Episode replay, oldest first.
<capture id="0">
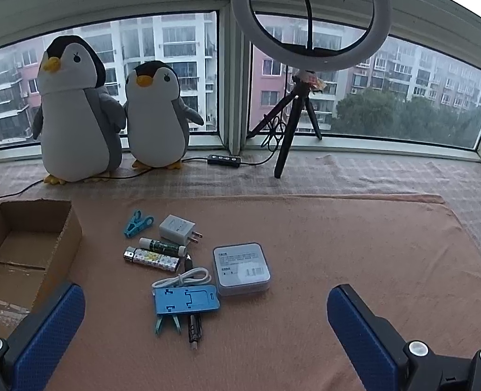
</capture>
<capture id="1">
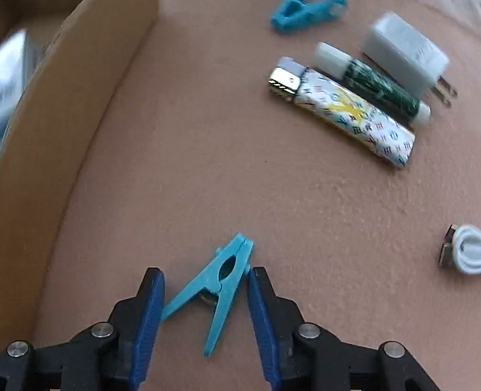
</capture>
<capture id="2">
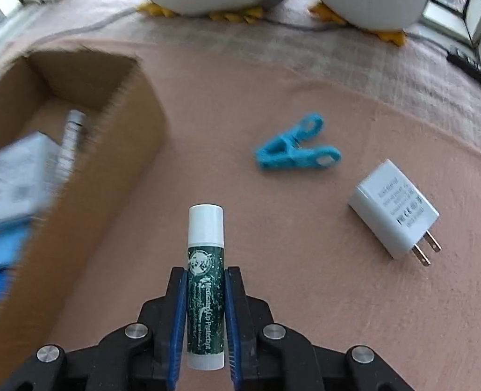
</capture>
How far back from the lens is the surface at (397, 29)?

0.218 m.

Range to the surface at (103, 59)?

0.161 m.

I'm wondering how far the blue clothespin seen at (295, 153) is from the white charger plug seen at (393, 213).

0.069 m.

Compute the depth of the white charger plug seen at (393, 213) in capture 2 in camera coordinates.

0.142 m.

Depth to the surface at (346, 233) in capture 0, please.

0.462 m.

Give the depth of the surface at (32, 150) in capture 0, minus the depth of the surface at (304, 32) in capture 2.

0.355 m.

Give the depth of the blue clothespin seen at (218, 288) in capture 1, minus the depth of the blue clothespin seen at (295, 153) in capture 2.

-0.054 m.

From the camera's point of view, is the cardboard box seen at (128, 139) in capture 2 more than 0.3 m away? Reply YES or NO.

NO.

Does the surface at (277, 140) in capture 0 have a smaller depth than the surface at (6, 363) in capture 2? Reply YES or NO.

NO.

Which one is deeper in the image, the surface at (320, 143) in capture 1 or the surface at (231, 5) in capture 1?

The surface at (231, 5) in capture 1.

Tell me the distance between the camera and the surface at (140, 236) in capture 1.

0.131 m.

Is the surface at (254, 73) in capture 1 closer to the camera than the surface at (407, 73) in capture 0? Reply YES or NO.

YES.

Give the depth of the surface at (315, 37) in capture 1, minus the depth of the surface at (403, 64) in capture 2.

-0.069 m.

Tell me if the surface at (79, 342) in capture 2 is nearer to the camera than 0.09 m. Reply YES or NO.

NO.

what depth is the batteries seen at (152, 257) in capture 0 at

0.386 m.

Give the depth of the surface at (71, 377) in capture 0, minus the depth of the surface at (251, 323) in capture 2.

0.156 m.

